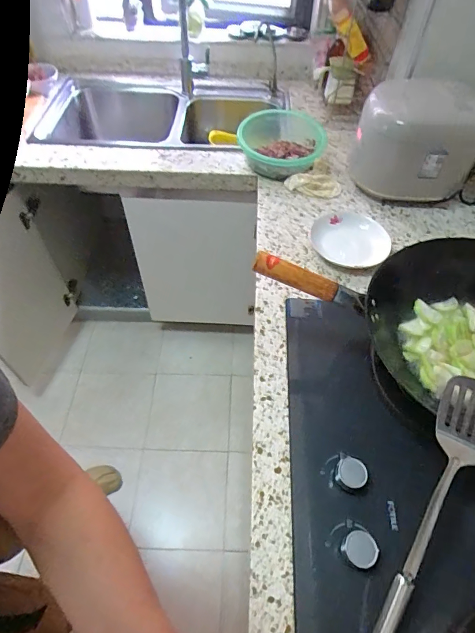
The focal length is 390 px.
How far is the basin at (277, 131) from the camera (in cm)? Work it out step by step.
Edges: (237, 142), (327, 142)
True size ≈ 23.7 cm
Size in the image = 327 - 237 = 90 px
Distance = focal length × true size / size in the image = 390 × 23.7 / 90 = 102.7 cm
